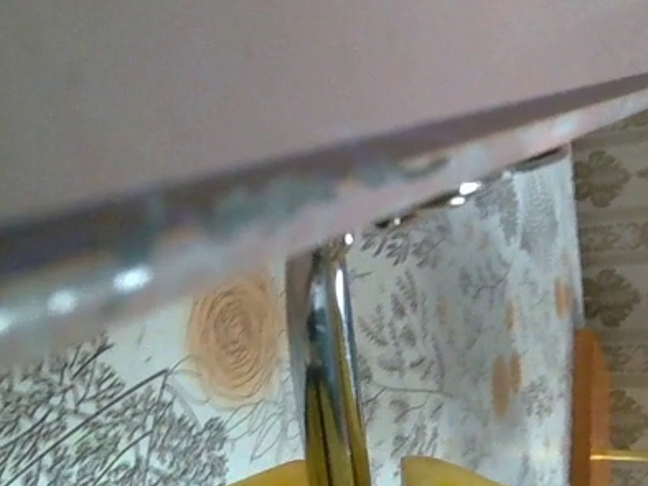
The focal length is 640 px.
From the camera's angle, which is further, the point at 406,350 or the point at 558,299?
the point at 558,299

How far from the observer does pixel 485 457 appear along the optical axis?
0.359m

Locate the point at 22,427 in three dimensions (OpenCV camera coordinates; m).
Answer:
(-0.057, 0.035, 0.123)

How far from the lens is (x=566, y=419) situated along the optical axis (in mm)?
566

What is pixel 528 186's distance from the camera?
513 millimetres

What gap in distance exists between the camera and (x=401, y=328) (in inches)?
10.84

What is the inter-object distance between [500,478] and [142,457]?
0.949 ft

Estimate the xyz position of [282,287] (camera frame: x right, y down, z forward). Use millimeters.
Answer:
(-13, 14, 200)

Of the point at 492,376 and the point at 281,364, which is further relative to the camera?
the point at 492,376

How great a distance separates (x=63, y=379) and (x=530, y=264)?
16.64 inches

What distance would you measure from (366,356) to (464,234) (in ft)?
0.453

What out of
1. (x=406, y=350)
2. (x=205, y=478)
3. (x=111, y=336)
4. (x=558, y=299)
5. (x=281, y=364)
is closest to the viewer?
(x=111, y=336)

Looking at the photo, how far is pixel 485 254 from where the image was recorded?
39.1cm

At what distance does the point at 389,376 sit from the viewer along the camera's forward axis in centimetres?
26.1

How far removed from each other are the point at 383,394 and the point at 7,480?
15.8 centimetres

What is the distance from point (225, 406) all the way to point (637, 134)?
69.9 cm

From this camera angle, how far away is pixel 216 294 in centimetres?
17.4

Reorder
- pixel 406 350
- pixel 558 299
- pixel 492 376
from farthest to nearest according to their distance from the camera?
pixel 558 299
pixel 492 376
pixel 406 350

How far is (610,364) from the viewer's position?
72.8 cm

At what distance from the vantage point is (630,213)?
72.7 centimetres

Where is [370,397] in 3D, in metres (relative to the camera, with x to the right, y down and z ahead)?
(0.018, 0.059, 0.243)

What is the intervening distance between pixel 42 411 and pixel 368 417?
14.0cm
